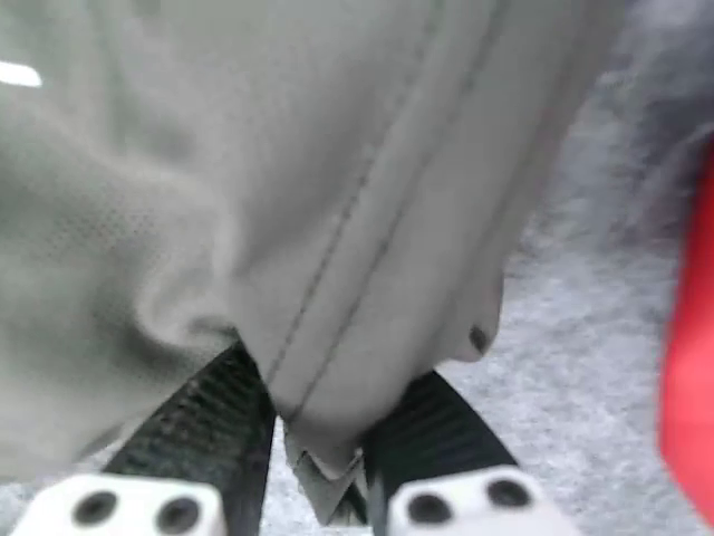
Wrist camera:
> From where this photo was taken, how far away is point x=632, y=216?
10.6 cm.
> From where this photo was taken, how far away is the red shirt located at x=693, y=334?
10.6 cm.
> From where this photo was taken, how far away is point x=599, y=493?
17.4 cm.
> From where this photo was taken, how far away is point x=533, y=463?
16.4 cm.
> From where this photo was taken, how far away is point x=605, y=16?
8.1 cm.
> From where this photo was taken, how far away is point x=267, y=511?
19.3 cm.
